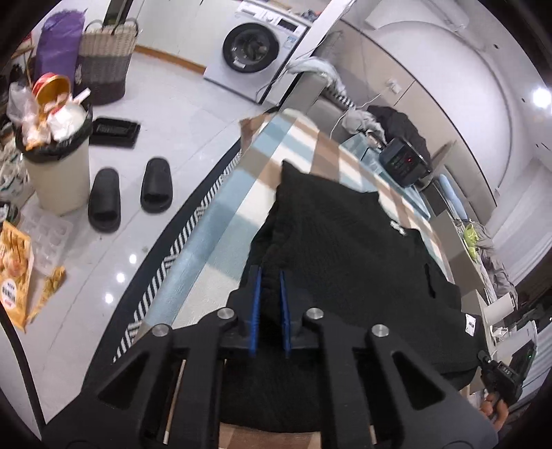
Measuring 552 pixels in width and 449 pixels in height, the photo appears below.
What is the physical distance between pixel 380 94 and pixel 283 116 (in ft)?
8.584

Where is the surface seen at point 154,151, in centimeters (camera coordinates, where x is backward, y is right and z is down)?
(-101.7, -62.4, -37.3)

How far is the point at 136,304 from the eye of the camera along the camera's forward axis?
1.791 feet

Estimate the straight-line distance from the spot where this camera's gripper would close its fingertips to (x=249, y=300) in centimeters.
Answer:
4.4

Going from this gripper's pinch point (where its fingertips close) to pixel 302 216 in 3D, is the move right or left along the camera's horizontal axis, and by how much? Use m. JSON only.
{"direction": "right", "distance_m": 0.036}

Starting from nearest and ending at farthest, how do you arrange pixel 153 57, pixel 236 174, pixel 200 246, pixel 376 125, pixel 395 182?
pixel 200 246 → pixel 236 174 → pixel 395 182 → pixel 376 125 → pixel 153 57

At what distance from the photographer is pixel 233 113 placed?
173.1cm

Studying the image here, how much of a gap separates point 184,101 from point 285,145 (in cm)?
158.0

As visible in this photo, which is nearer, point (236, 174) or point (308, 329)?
point (308, 329)

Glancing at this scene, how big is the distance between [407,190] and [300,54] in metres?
1.527

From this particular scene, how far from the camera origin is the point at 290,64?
1442 millimetres

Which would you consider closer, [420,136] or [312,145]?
[312,145]

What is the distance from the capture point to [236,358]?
6.4cm

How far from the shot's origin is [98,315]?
1.522ft

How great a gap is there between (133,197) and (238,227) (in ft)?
2.630

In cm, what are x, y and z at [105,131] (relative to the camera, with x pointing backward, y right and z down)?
(-84.8, -89.1, -48.0)

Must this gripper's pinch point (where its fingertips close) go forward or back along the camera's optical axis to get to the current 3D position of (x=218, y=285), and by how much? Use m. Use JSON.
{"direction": "forward", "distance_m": 0.048}

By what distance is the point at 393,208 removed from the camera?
0.512m

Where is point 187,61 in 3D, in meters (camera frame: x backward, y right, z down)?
(-1.942, -0.985, -1.910)

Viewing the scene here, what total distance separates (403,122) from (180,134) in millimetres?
1987

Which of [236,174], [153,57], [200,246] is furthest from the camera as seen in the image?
[153,57]

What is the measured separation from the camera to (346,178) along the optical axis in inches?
17.24

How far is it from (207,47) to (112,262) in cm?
241.3

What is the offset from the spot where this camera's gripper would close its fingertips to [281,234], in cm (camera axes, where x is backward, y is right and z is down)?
(-7.7, 1.3, -2.1)

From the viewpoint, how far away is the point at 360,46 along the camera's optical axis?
6.020 feet

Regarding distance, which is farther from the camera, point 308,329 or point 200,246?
point 200,246

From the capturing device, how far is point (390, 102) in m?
2.215
